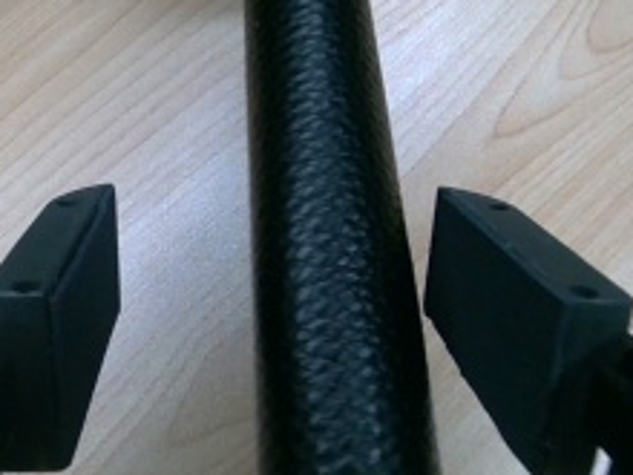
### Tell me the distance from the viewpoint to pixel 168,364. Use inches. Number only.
6.5

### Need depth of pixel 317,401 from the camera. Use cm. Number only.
8.2

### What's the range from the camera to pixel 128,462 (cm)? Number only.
15.6

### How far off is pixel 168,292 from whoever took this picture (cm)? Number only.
17.3

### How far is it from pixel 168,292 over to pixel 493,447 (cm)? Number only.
9.1

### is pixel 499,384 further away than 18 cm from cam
No.

